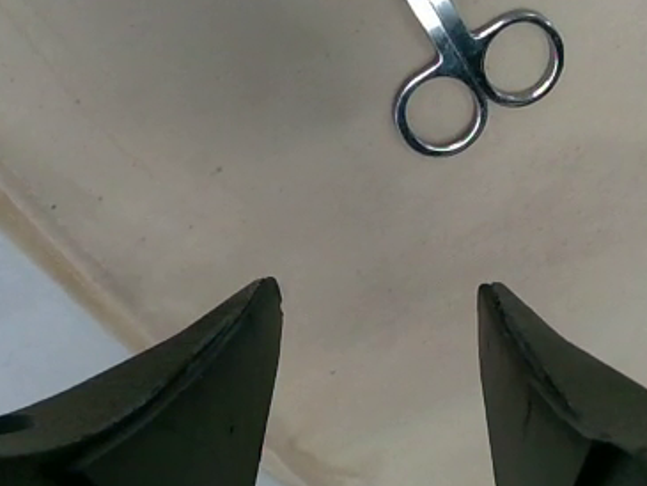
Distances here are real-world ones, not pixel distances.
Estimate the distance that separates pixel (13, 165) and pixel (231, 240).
60 mm
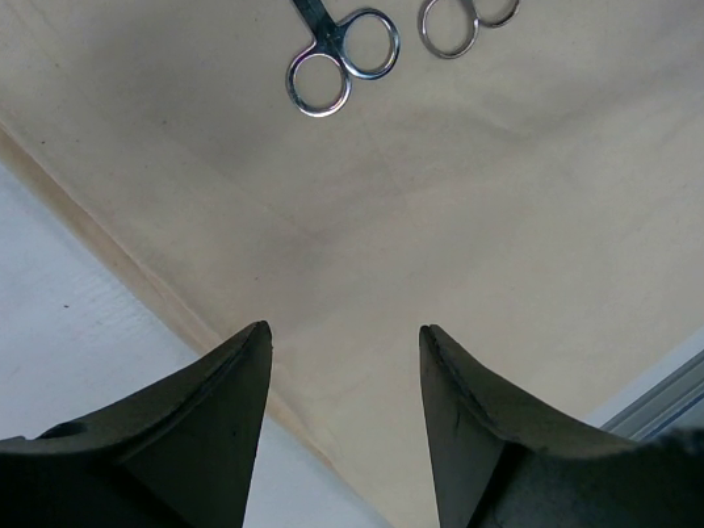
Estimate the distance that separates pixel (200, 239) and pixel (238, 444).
134 mm
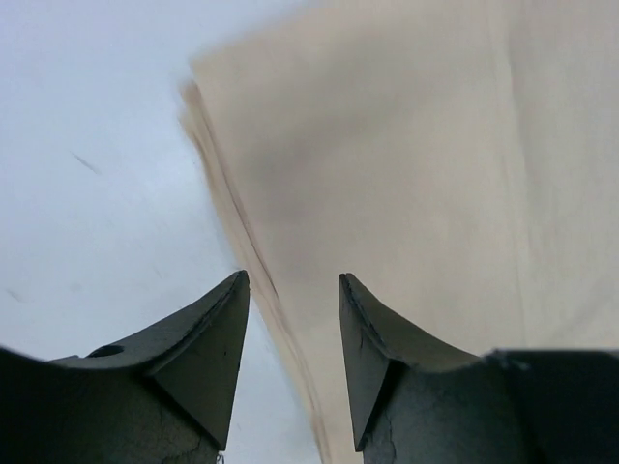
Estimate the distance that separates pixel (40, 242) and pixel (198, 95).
147 mm
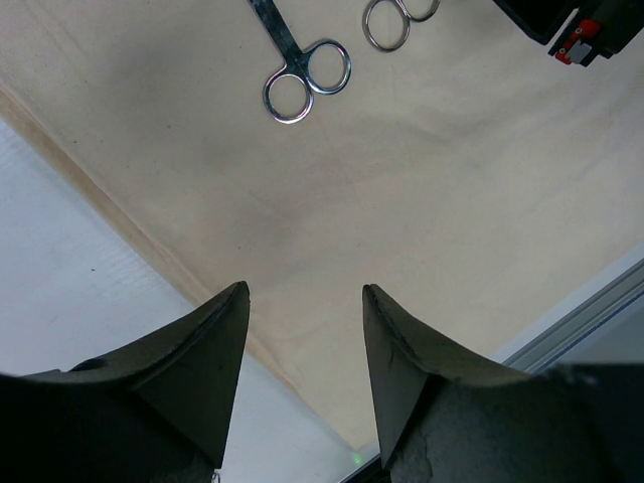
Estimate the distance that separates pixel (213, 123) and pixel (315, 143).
59 mm
